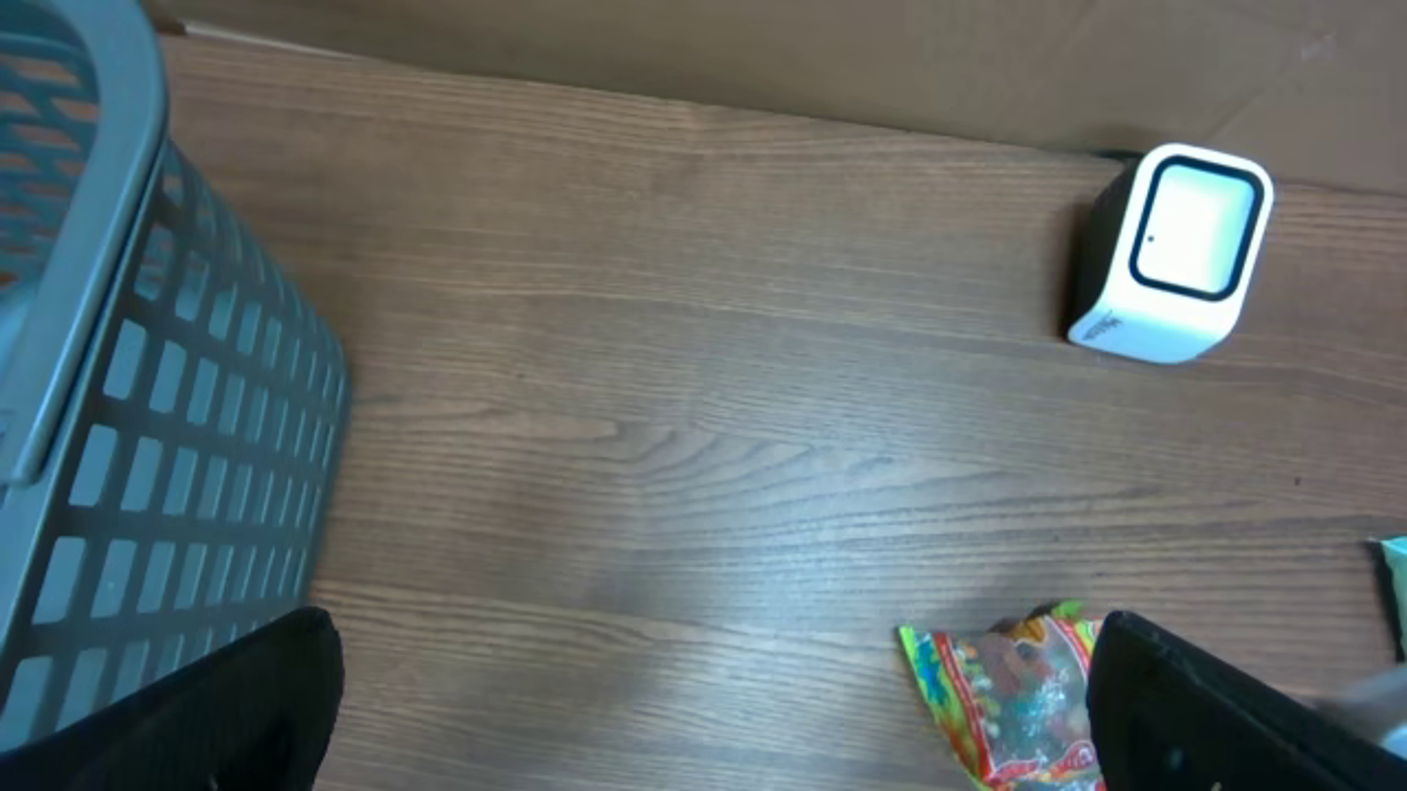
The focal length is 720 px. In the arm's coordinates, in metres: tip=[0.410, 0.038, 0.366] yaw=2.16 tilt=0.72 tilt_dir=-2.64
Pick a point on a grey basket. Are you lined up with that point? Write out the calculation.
Grey basket: pixel (172, 370)
Going straight down, the gripper lands at: (660, 602)
Error right in the image: about -0.194 m
Error up in the image: about 0.088 m
Image right, in the arm's axes = (cos(yaw), sin(yaw)) = (cos(2.16), sin(2.16)) = (-0.556, 0.831)
Image up, in the arm's axes = (-sin(yaw), cos(yaw)) = (-0.831, -0.556)
Move = error right * image right + error up * image up = -0.194 * (-0.556, 0.831) + 0.088 * (-0.831, -0.556) = (0.035, -0.210) m
Target = tip + move = (0.410, 0.038) + (0.035, -0.210) = (0.445, -0.172) m
Length of the move = sqrt(0.035^2 + (-0.210)^2) = 0.213 m
Lined up (within 0.02 m)? 0.213 >= 0.02, so no
